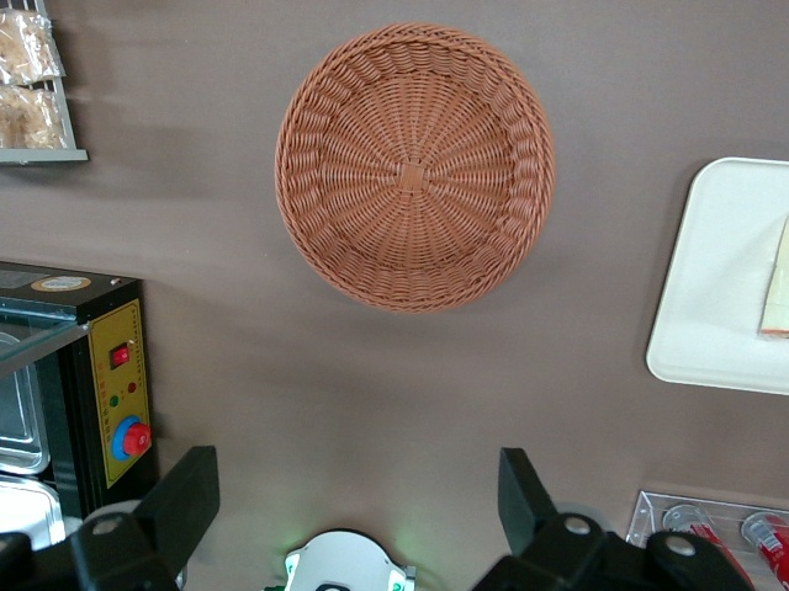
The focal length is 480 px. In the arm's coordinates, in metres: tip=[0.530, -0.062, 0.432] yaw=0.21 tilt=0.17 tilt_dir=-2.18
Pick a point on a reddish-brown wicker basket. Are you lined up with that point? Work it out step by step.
Reddish-brown wicker basket: at (414, 171)
Spot straight below the gripper: (429, 247)
Offset right in the picture: about -0.016 m
Offset up in the picture: about 0.086 m
Picture right, in the arm's axes = (cos(yaw), sin(yaw)) = (cos(0.21), sin(0.21)) = (0.978, 0.208)
Picture up, in the arm's axes = (-sin(yaw), cos(yaw)) = (-0.208, 0.978)
Move = offset right * picture right + offset up * picture up = -0.016 * (0.978, 0.208) + 0.086 * (-0.208, 0.978) = (-0.034, 0.081) m
Target = tip + move = (0.530, -0.062) + (-0.034, 0.081) = (0.496, 0.019) m
Distance to move = sqrt((-0.034)^2 + 0.081^2) = 0.088 m
Lined up (within 0.02 m)? 0.088 >= 0.02, so no
